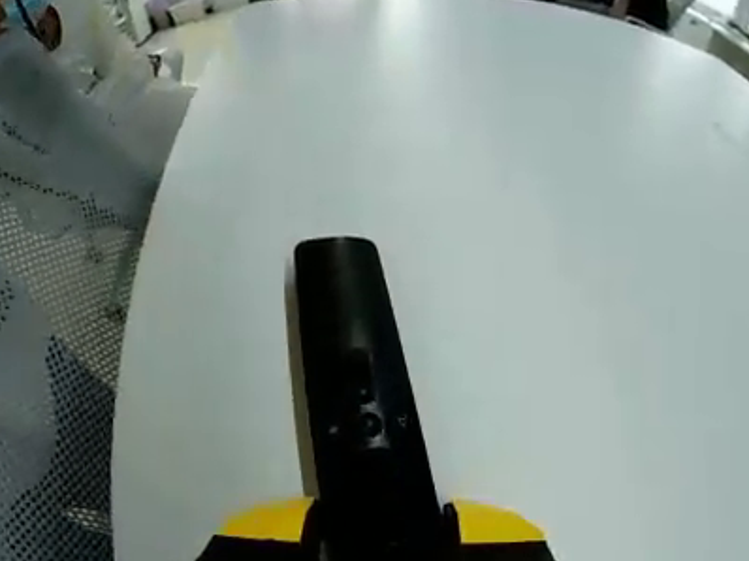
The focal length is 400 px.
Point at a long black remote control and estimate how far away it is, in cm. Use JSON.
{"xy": [381, 512], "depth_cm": 10.5}
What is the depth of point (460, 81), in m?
0.29
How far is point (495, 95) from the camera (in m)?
0.28
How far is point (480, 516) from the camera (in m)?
0.09
